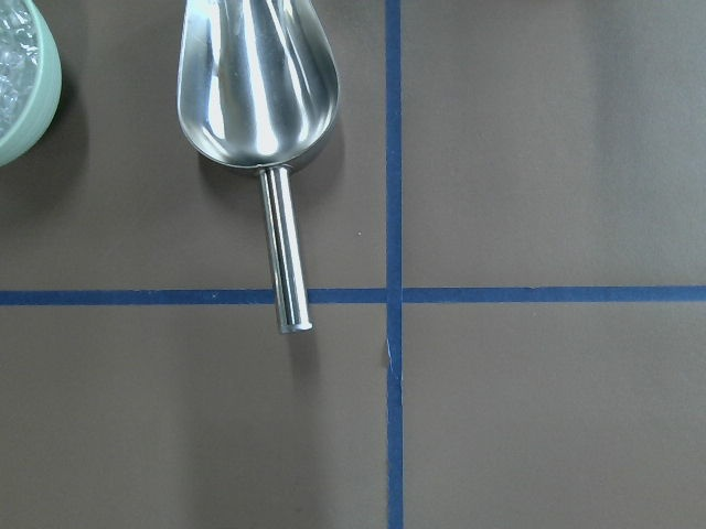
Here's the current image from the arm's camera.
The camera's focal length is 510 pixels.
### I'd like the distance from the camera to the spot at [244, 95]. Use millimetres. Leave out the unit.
317

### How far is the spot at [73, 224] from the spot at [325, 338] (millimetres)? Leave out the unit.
185

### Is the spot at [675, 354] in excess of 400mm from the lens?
No.

